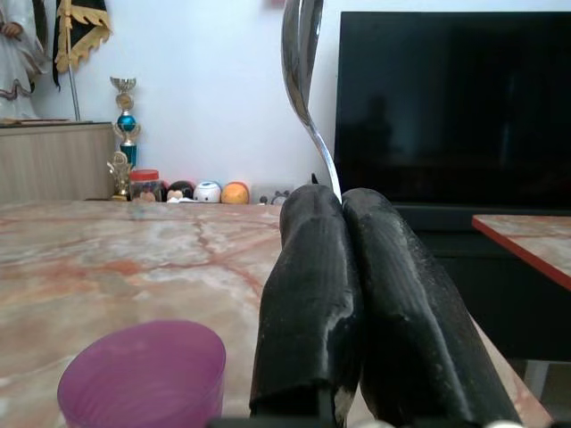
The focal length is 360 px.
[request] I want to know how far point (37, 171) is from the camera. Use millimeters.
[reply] 1015
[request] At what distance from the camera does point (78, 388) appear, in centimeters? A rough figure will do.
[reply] 17
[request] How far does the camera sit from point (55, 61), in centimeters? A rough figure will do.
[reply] 135
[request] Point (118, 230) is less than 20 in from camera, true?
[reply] Nope.
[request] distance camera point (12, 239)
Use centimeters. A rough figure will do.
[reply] 59
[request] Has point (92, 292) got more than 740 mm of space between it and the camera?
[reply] Nope.
